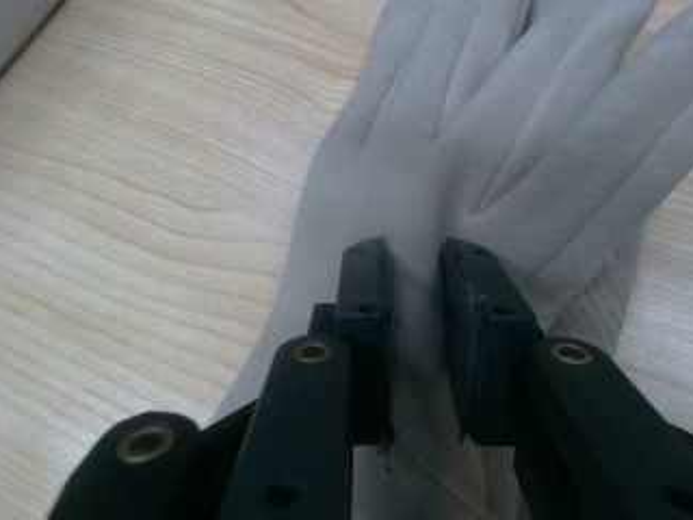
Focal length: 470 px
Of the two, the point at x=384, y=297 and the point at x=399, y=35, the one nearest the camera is the point at x=384, y=297.
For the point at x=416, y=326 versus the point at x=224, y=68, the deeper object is the point at x=224, y=68.
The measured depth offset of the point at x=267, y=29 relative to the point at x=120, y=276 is 3.2 cm.
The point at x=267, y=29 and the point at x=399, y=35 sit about 5.7 cm from each other.
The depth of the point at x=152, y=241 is 15.9 cm.
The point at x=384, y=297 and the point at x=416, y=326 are 2.2 cm apart.
